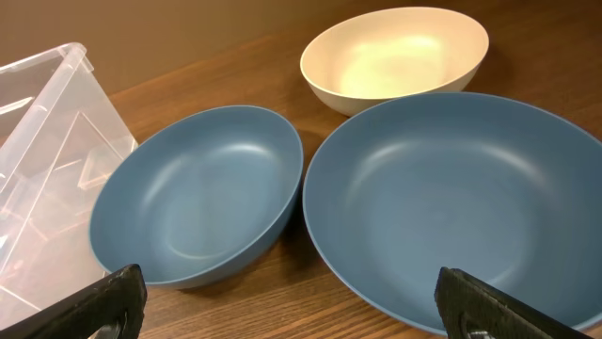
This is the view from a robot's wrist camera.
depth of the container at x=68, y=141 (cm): 27.7
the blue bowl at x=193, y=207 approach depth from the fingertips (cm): 19.3
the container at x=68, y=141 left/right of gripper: left
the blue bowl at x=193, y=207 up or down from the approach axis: down
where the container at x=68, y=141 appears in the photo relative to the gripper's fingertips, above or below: above
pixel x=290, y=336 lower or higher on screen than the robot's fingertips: lower
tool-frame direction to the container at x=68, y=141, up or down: down
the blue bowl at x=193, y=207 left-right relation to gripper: left
